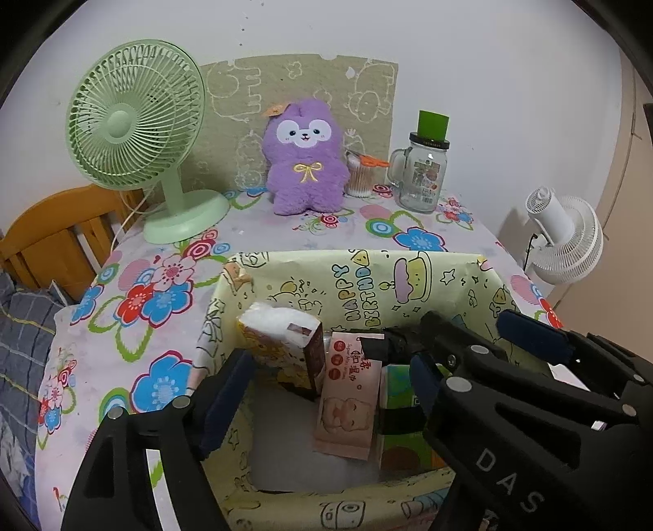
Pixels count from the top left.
> Find the depth of pixel <204, 373>. In millimetres, please. Roughly is fine. Write numbers in words.
one hundred four millimetres
> How far away from the viewer does pixel <346, 182> sit? In millimetres, please. Roughly is fine. Write numbers in words.
four hundred eleven millimetres
> I need to know: is pixel <161, 200> over 200 millimetres from the camera?
yes
> Estimate the camera's range to pixel <505, 125>. In millimetres, please. Roughly is fine. Write numbers in words.
four hundred twenty-eight millimetres
> Find the distance between pixel <312, 282> and the camera. In millimetres, please. Roughly is fine. Write numbers in words.
one hundred seventy-four millimetres
> How far is pixel <319, 471> from me, looking through this camera? In millimetres, please. Roughly is fine. Write numbers in words.
one hundred forty-two millimetres
